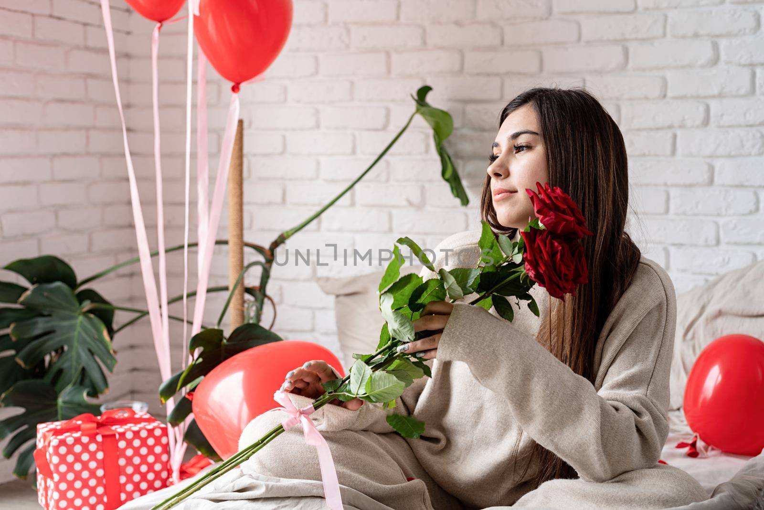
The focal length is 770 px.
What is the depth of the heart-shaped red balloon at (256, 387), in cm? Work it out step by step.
Endpoints: (203, 435), (325, 347)
Physical size ~ 33.6 cm
Apparent size = sqrt((325 - 203)**2 + (435 - 347)**2) = 150 px
Depth = focal length * physical size / apparent size = 770 * 33.6 / 150 = 172.5 cm
